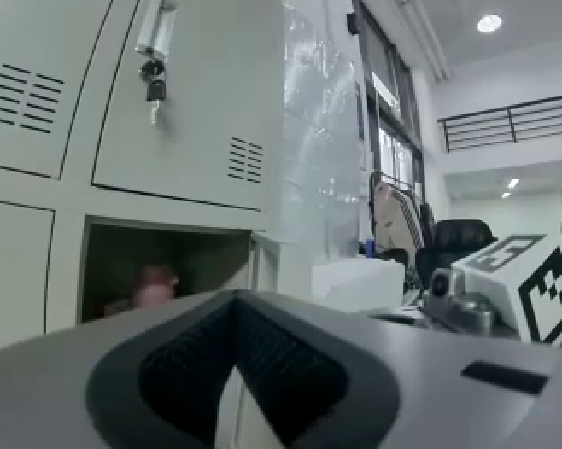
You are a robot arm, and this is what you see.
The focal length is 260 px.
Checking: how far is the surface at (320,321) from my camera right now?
about 8.4 cm

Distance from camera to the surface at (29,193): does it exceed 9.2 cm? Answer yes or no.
yes

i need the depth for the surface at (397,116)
about 326.3 cm

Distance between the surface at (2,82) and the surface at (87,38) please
about 10.5 cm

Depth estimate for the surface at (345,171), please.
about 74.8 cm

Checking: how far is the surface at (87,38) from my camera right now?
about 18.1 cm

